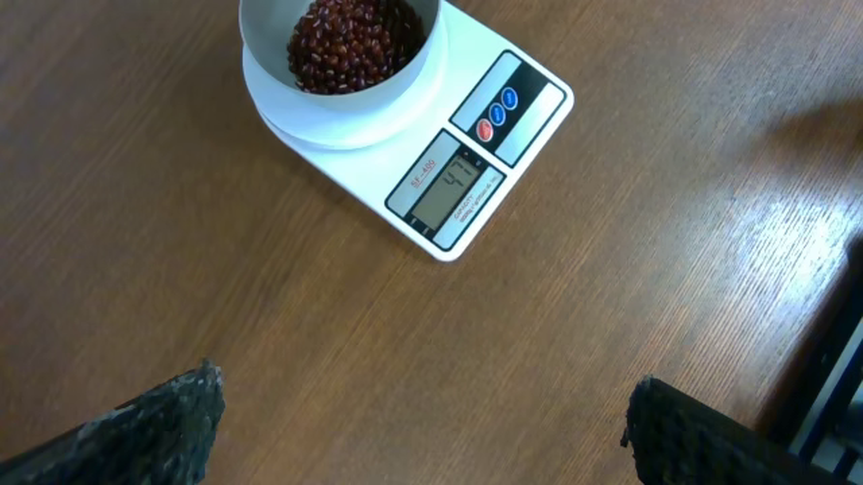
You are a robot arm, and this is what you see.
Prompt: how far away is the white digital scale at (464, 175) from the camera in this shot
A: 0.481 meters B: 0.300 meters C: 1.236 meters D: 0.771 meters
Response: B

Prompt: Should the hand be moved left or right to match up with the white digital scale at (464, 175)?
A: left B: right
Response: B

